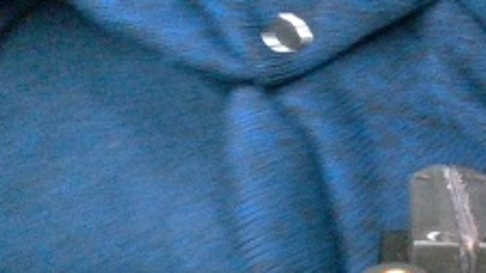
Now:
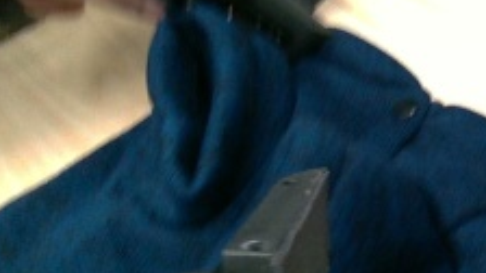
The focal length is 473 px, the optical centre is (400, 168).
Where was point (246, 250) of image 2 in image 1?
moved
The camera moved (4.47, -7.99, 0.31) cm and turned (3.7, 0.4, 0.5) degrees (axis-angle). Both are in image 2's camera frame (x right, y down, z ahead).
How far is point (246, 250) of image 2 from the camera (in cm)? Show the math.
Match in image 1: it moved, so can't triangulate
Depth by eye ≈ 6.9 cm
